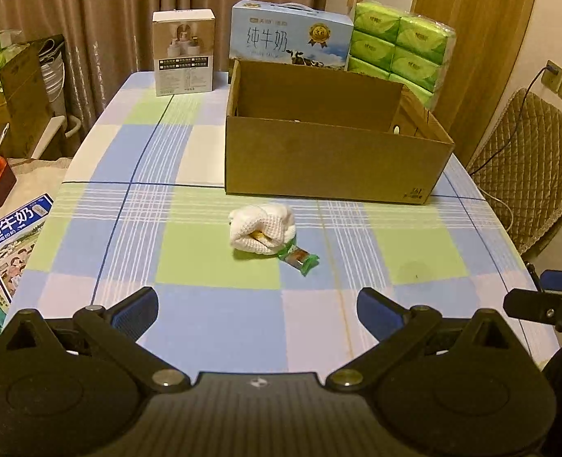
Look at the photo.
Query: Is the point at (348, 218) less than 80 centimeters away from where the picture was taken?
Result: Yes.
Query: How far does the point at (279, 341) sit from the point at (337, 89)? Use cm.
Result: 45.6 centimeters
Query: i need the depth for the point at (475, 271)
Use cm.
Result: That's 40.7 centimeters.
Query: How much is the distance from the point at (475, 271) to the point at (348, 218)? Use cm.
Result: About 22.6 centimeters, straight-line.
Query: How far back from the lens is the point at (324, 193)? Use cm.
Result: Estimated at 45.0 centimeters.
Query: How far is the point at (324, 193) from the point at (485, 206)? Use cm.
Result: I'd say 36.3 centimeters.
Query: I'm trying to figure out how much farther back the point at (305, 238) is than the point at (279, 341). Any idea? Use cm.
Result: 10.0 centimeters.
